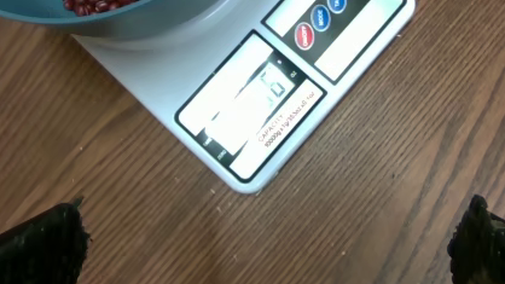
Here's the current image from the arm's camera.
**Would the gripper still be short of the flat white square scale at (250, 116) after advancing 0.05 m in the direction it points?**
yes

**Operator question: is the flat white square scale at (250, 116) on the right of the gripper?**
no

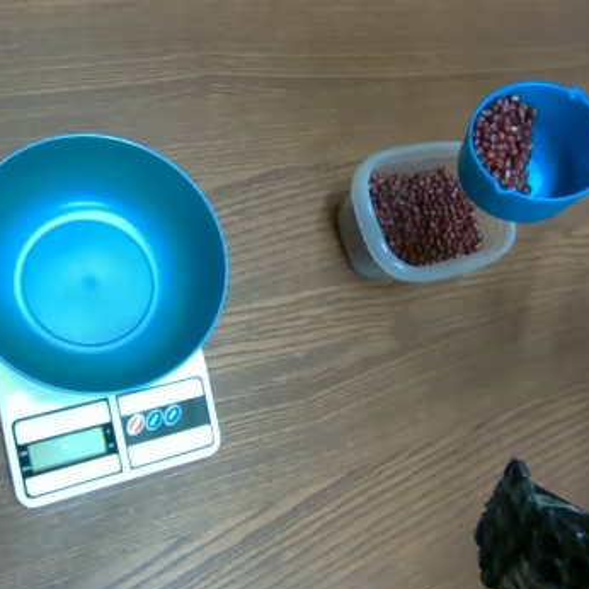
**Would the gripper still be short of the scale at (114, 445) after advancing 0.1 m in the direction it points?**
yes

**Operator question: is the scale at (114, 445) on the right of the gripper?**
no

